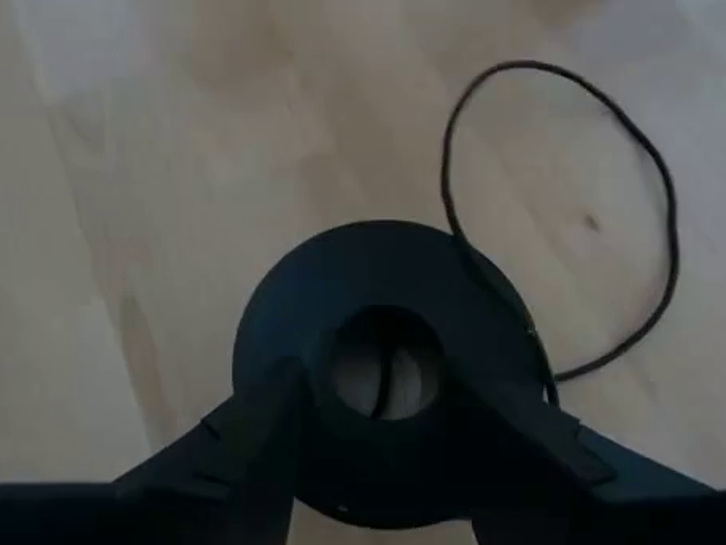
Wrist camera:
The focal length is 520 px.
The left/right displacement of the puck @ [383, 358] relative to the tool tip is 0.6 cm to the right.
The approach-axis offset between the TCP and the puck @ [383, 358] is 3.0 cm.
